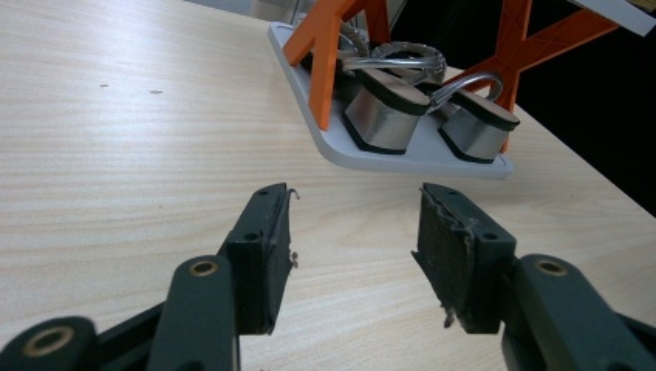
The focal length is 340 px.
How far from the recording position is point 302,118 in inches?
12.06

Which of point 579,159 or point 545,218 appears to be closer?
point 545,218

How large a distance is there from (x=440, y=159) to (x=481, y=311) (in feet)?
0.866

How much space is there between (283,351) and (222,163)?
0.417ft

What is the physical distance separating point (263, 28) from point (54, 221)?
352mm

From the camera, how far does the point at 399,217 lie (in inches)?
10.12

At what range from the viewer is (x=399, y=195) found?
27.7 cm

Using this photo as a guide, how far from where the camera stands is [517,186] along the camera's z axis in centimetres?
37.9

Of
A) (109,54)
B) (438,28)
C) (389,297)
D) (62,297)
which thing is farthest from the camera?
(438,28)

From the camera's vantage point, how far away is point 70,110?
20.7 cm

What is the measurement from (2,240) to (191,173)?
9.1 cm

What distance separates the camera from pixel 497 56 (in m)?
0.391

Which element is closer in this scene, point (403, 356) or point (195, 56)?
point (403, 356)

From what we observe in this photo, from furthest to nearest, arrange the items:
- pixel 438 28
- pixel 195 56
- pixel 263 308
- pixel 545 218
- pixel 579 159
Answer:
pixel 438 28, pixel 579 159, pixel 545 218, pixel 195 56, pixel 263 308

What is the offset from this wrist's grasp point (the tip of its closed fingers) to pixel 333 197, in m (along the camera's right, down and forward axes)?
(-0.006, 0.001, 0.131)

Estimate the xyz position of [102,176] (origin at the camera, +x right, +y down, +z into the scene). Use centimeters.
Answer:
(-12.3, -0.5, 18.3)

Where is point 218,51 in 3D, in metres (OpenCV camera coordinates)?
(-0.110, -0.135, 0.336)

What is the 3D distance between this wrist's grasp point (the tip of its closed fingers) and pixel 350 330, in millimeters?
91

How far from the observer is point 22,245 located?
14.4 centimetres

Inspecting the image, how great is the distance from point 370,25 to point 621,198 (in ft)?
1.446

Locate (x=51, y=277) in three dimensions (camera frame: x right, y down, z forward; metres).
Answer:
(-0.115, 0.038, 0.139)

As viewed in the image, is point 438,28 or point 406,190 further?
point 438,28

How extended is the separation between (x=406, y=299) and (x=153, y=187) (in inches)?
6.36

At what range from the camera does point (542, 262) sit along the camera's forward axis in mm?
67

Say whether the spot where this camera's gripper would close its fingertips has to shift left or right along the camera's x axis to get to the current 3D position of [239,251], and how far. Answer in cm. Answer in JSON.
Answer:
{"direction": "left", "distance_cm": 2.8}

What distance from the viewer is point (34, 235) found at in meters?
0.148

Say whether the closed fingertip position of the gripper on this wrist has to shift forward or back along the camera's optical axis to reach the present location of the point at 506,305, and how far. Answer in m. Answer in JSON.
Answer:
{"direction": "back", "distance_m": 0.042}
